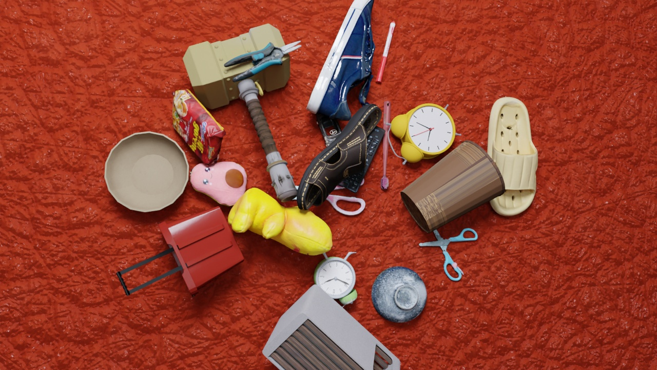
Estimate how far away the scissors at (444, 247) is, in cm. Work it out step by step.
Edge pixels: (422, 242), (458, 281)
Physical size parallel to the image plane ≈ 11.1 cm
Size in the image = √((458 - 422)² + (281 - 242)²) = 53 px
Focal length ≈ 470 px
Depth = focal length · physical size / size in the image = 470 · 11.1 / 53 = 98.4 cm
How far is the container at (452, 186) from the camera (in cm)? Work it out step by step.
Edge pixels: (409, 213), (493, 161)
Physical size parallel to the image plane ≈ 19.9 cm
Size in the image = √((493 - 409)² + (213 - 161)²) = 99 px
Depth = focal length · physical size / size in the image = 470 · 19.9 / 99 = 94.5 cm
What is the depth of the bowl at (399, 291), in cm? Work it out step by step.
Edge pixels: (399, 266), (399, 322)
Physical size parallel to the image plane ≈ 11.3 cm
Size in the image = 322 - 266 = 56 px
Depth = focal length · physical size / size in the image = 470 · 11.3 / 56 = 94.8 cm
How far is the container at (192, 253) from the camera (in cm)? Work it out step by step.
Edge pixels: (121, 283), (232, 231)
Physical size parallel to the image plane ≈ 22.4 cm
Size in the image = √((232 - 121)² + (283 - 231)²) = 123 px
Depth = focal length · physical size / size in the image = 470 · 22.4 / 123 = 85.6 cm
